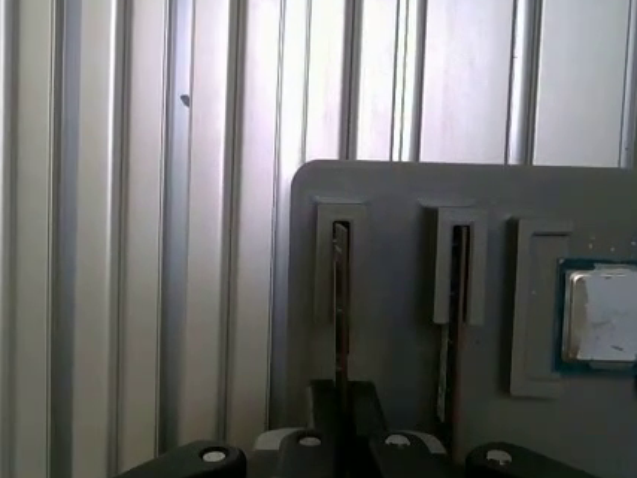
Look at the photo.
viewer distance to the surface at x=442, y=248: 181 millimeters
lens-to-ribbed metal table located at x=44, y=174 distance: 203 millimeters
lens-to-small square silver chip located at x=613, y=317 distance: 187 millimeters
lens-to-dark strip located at x=455, y=283 distance: 189 millimeters
Euclidean distance the grey holder block located at x=415, y=194 to the dark strip located at x=455, y=283: 31 millimeters
the grey holder block located at x=415, y=194 range from camera: 194 millimeters
